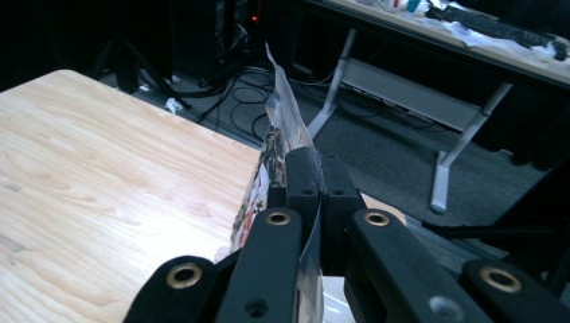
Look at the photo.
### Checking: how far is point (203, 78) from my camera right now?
171.4 centimeters

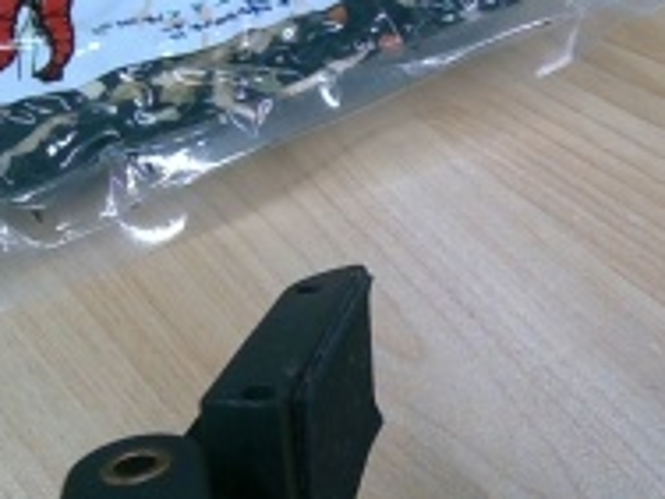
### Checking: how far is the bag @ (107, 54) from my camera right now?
19.6 centimeters

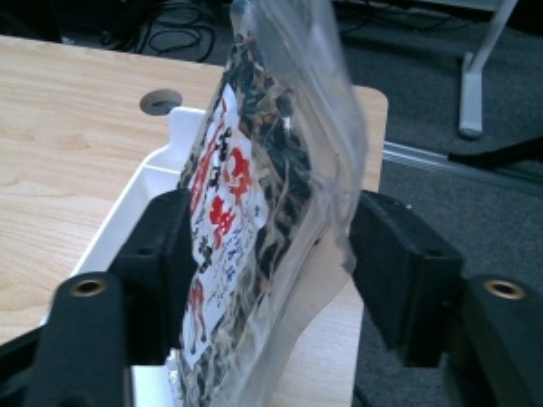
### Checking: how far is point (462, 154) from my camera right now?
122.9 centimeters

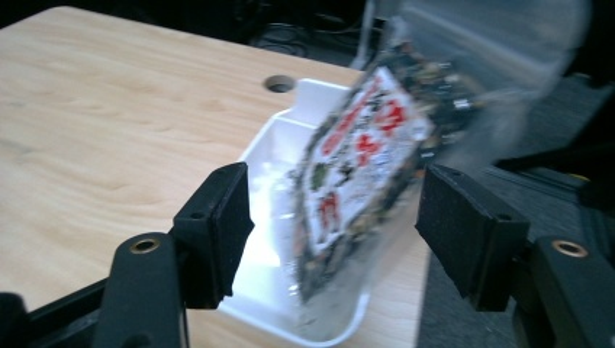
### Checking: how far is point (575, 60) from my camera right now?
157.9 centimeters

